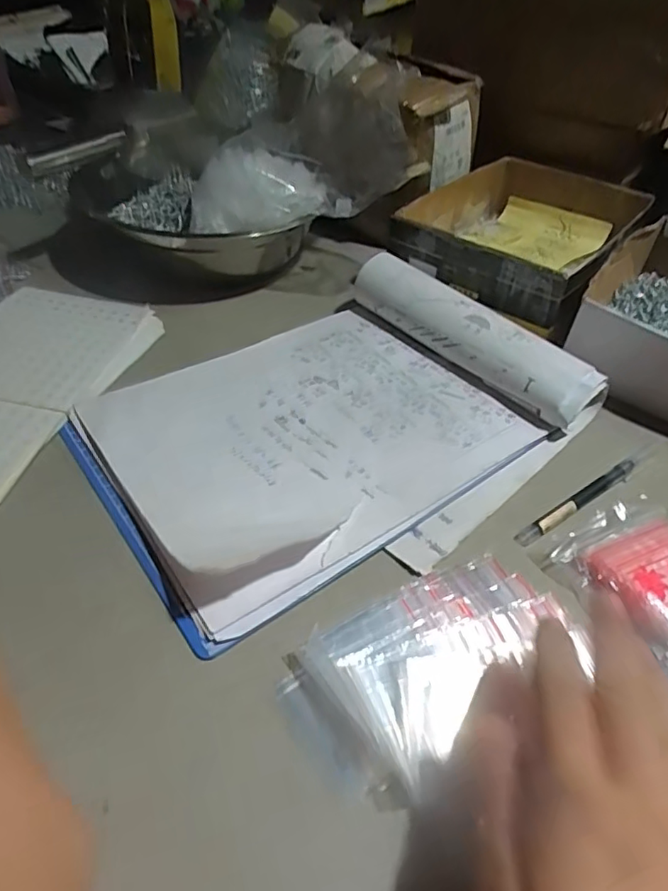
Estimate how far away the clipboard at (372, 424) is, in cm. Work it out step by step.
Edge pixels: (169, 582), (591, 366)
Real size ≈ 33.8 cm
Size in pixels = √((591 - 169)² + (582 - 366)²) = 474 px
Focal length ≈ 560 px
Depth = focal length · real size / size in pixels = 560 · 33.8 / 474 = 39.9 cm
